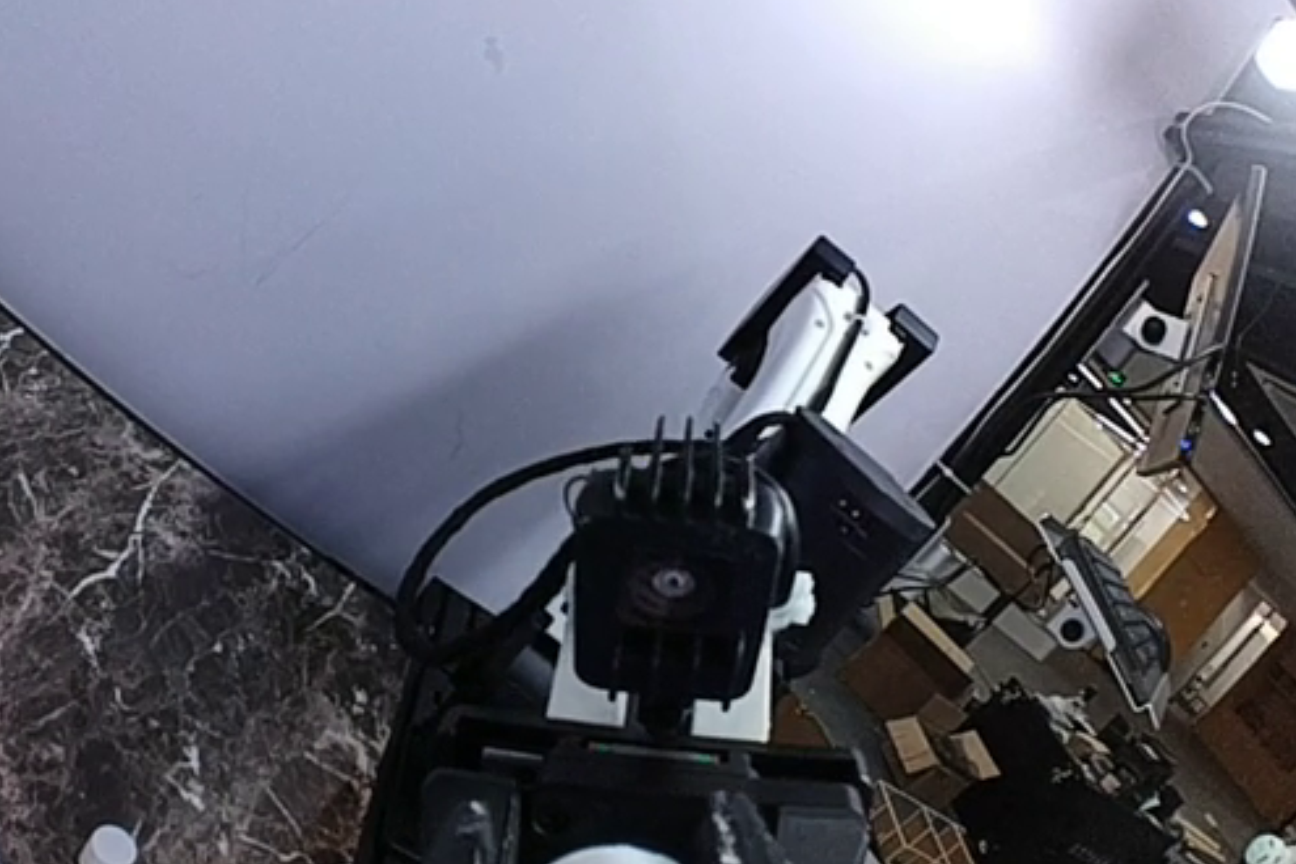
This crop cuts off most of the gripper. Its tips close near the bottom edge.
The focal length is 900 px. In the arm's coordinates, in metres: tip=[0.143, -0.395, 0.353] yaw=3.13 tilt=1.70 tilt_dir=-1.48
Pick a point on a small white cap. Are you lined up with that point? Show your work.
Small white cap: pixel (113, 852)
Spot straight below the gripper: below the image
Error right in the image ≈ -0.037 m
Error up in the image ≈ 0.188 m
Image right, in the arm's axes = (cos(yaw), sin(yaw)) = (cos(3.13), sin(3.13)) = (-1.000, 0.012)
Image up, in the arm's axes = (-sin(yaw), cos(yaw)) = (-0.012, -1.000)
Move = error right × image right + error up × image up = -0.037 × (-1.000, 0.012) + 0.188 × (-0.012, -1.000) = (0.035, -0.188) m
Goal = tip + move = (0.143, -0.395) + (0.035, -0.188) = (0.178, -0.583) m
Distance to move = √(0.035² + (-0.188)²) = 0.191 m
Lined up (within 0.02 m)? 0.191 ≥ 0.02, so no
